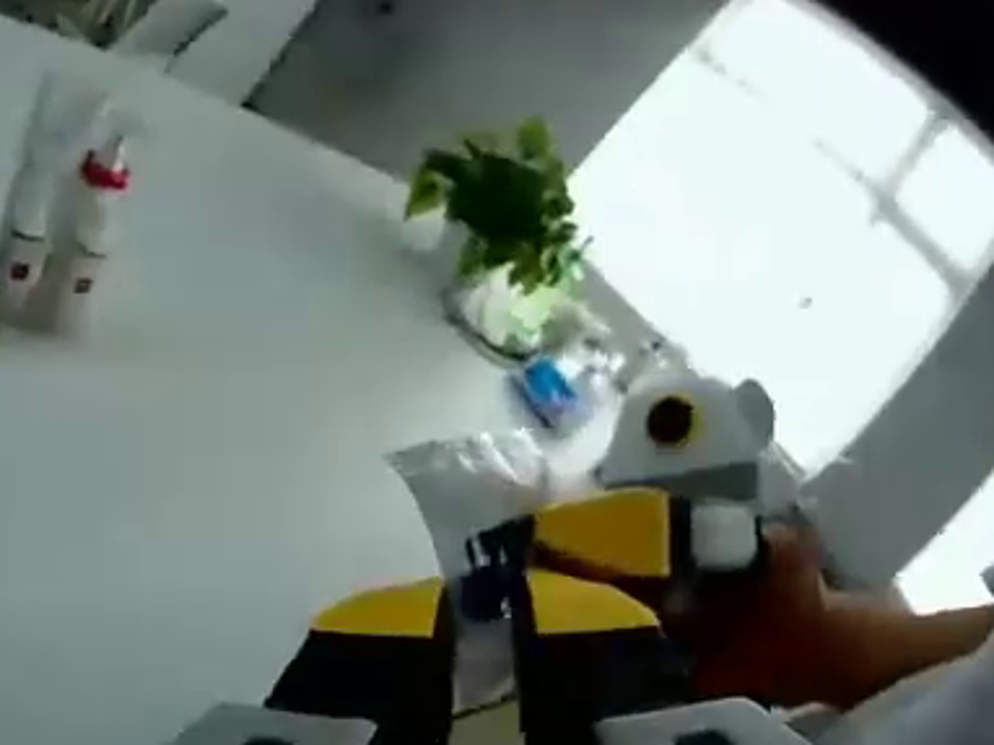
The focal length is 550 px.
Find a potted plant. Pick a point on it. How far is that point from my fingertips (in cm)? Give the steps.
Where the fingertips would meet: pixel (479, 539), depth ≈ 12.4 cm
Potted plant: pixel (499, 185), depth ≈ 107.9 cm
Ahead = object depth - fingertip depth = 107.9 - 12.4 = 95.5 cm
Right of the fingertips ≈ 2.1 cm
Down from the fingertips ≈ -33.3 cm
Distance = √(ahead² + right² + down²) = √(95.5² + 2.1² + (-33.3)²) = 101.2 cm
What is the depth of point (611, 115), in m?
2.496
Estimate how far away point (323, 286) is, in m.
0.732
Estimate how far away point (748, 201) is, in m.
2.249
